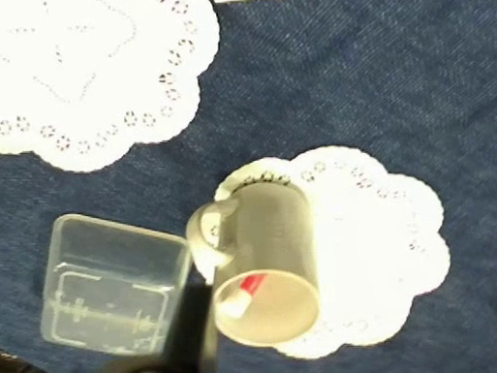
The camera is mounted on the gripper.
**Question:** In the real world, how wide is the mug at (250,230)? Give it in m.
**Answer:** roughly 0.086 m

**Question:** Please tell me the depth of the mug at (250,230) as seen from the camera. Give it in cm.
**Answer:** roughly 56.8 cm

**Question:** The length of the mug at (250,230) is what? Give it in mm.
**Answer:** roughly 137 mm

